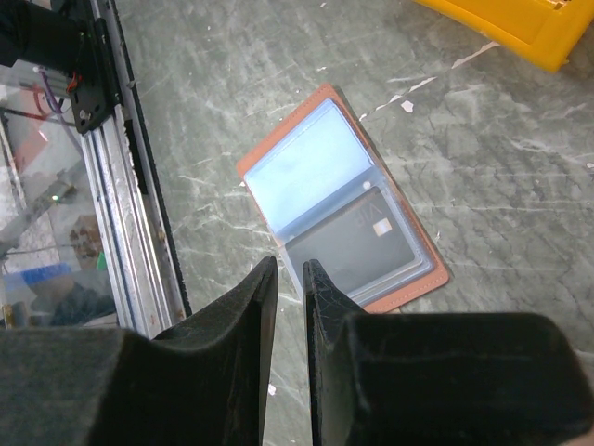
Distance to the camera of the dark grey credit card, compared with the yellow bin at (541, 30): farther.
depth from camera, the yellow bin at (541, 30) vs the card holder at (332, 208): closer
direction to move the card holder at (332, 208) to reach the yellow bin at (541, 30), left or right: right
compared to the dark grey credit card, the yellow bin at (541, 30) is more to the right in this shot.
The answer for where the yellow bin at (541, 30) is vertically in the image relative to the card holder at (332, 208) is up.
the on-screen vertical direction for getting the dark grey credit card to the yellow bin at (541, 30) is up
